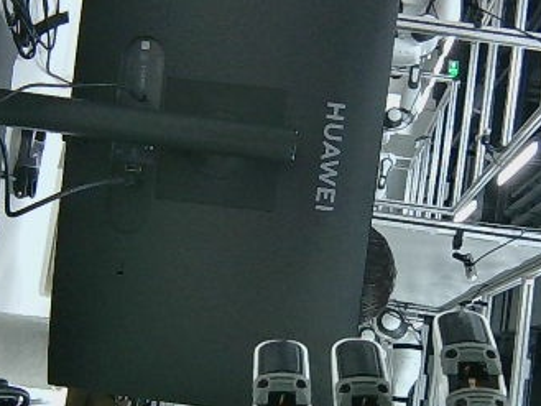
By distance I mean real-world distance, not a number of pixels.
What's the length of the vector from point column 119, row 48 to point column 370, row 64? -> Approx. 251 millimeters
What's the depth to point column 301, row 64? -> Approx. 760 millimeters
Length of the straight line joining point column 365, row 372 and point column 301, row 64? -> Approx. 562 millimeters
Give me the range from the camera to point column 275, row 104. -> Approx. 759 millimeters
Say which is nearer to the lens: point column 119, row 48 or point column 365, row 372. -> Point column 365, row 372
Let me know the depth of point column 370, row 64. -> Approx. 753 millimeters
